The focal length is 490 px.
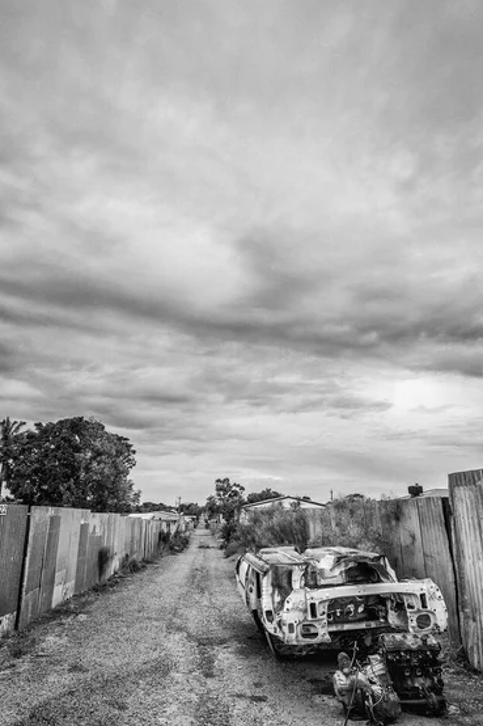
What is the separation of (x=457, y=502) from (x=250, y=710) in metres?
3.91

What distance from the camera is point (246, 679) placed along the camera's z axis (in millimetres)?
6041

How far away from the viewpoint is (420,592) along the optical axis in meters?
6.06

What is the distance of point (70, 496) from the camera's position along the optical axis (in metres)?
43.0

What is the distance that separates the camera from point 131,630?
28.4 feet

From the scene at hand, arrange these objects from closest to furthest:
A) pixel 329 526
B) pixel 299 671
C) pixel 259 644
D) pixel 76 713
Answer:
1. pixel 76 713
2. pixel 299 671
3. pixel 259 644
4. pixel 329 526

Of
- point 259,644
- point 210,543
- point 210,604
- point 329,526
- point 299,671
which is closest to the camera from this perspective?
point 299,671

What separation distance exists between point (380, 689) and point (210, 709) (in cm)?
174

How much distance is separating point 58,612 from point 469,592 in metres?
8.21

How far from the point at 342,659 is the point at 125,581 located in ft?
41.8

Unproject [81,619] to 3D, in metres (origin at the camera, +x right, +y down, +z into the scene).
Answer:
(-3.24, 5.21, 9.77)

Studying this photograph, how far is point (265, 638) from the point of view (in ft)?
26.7

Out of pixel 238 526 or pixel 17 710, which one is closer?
pixel 17 710

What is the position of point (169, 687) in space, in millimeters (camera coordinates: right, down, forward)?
(-844, 3804, 5646)

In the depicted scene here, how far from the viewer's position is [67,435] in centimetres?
4435

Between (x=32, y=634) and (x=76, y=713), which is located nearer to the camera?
(x=76, y=713)

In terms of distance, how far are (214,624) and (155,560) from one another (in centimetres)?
1720

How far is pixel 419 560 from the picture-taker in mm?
8628

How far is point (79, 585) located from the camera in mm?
12887

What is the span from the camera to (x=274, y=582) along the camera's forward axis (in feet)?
22.1

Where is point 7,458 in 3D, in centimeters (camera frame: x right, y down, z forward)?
(-2256, 927, 4647)

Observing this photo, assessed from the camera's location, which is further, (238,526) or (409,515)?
(238,526)

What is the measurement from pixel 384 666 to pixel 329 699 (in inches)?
35.8
